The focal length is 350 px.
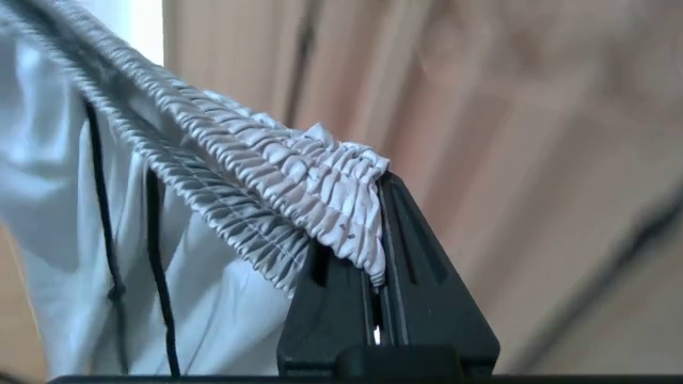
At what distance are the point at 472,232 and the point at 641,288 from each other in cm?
31.8

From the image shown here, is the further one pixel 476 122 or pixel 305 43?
pixel 305 43

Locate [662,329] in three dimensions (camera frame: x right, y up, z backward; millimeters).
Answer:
(582, -243, -623)

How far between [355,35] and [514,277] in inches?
26.76

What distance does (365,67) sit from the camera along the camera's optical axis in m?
0.832

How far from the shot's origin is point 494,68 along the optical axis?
0.677 m

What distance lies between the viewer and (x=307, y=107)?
1.026 meters

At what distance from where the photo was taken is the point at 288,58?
100.8 centimetres

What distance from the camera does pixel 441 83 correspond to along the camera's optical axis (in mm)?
748

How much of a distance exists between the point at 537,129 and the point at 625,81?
0.147 meters

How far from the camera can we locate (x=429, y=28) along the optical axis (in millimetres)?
749

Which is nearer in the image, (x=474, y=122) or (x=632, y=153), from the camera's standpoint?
(x=632, y=153)

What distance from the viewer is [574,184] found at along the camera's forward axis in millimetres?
655

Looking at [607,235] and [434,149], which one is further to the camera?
[434,149]

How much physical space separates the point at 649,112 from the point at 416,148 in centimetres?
43.1

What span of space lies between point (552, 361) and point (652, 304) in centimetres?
25.7

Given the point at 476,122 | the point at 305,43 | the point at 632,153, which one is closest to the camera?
the point at 632,153

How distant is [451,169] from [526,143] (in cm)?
17.6

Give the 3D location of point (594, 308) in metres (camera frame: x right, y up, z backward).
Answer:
(0.513, -0.231, -0.694)

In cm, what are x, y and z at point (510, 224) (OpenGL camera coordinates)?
(37.4, -6.6, -76.1)

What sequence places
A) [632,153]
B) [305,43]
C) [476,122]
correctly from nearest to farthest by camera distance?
[632,153] < [476,122] < [305,43]

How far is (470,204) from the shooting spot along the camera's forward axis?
2.649ft

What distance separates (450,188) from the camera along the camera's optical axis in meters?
0.833
